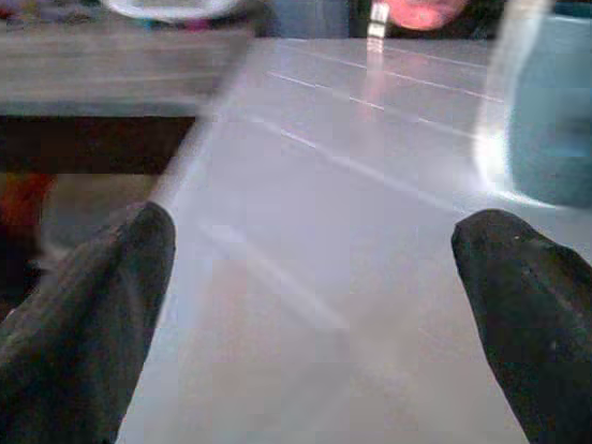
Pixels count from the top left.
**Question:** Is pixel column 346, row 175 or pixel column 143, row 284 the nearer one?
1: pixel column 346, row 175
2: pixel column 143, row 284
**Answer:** 2

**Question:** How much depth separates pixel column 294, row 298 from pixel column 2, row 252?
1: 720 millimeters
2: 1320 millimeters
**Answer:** 1

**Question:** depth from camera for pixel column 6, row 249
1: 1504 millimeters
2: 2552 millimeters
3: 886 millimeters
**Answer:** 3

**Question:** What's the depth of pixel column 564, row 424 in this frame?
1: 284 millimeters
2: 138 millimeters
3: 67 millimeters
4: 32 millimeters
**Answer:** 3

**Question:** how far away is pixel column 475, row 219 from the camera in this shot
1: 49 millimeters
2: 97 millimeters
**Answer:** 2

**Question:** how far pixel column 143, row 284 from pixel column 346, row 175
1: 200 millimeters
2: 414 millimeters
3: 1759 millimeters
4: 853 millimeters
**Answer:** 1

